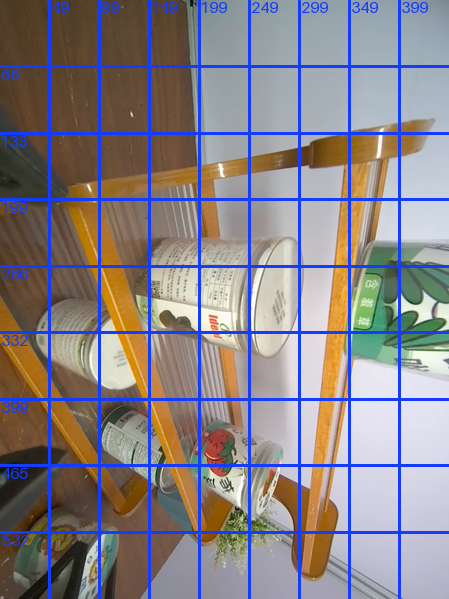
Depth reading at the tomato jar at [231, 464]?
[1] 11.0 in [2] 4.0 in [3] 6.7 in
1
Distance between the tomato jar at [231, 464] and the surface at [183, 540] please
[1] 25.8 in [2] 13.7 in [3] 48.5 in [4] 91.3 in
1
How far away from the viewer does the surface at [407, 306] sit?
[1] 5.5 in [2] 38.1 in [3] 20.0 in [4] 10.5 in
1
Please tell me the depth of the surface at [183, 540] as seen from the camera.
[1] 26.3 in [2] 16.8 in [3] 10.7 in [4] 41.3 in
1
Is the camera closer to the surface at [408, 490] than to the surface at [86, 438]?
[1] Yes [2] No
2
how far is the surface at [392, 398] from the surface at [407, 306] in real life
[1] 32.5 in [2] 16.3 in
2
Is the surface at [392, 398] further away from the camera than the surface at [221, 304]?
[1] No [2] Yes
2
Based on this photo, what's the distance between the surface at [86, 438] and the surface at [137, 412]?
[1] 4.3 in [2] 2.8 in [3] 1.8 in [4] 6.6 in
2
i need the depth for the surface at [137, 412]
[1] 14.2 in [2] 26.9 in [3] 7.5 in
1
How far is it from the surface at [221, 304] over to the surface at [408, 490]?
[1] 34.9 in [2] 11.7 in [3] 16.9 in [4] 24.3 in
4
